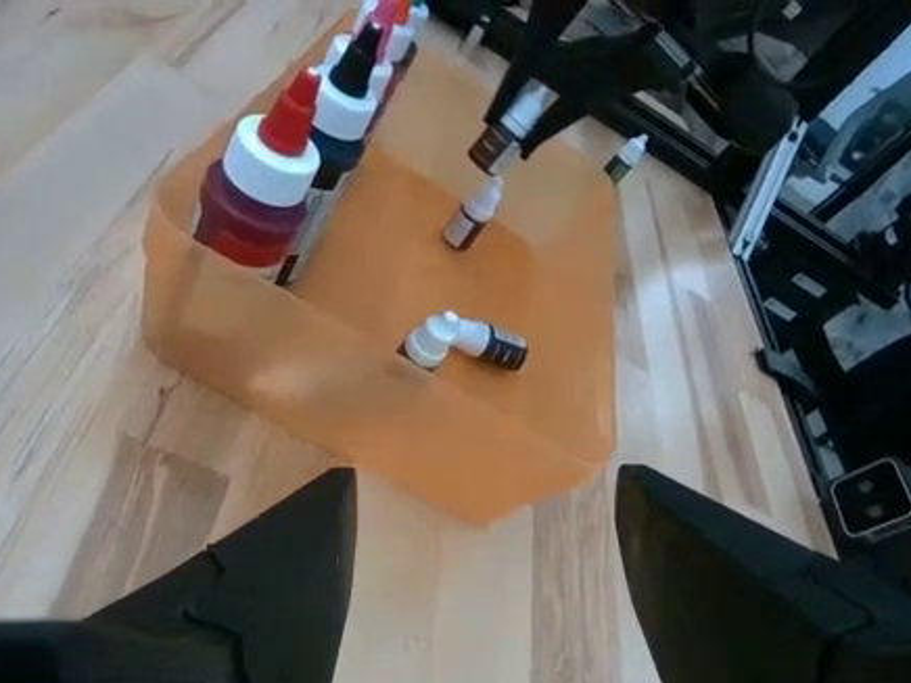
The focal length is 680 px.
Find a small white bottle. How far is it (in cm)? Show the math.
Position in the image: (475, 212)
Endpoints: (450, 246), (502, 177)
Size in the image = √((502 − 450)² + (246 − 177)²) = 86 px
True size ≈ 5.0 cm
Distance from the camera = focal length × true size / size in the image = 680 × 5.0 / 86 = 39.5 cm
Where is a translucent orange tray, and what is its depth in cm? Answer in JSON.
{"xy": [489, 437], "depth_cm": 24.1}
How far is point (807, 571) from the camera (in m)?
0.07
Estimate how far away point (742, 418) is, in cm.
46.8
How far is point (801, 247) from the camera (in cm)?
77.9
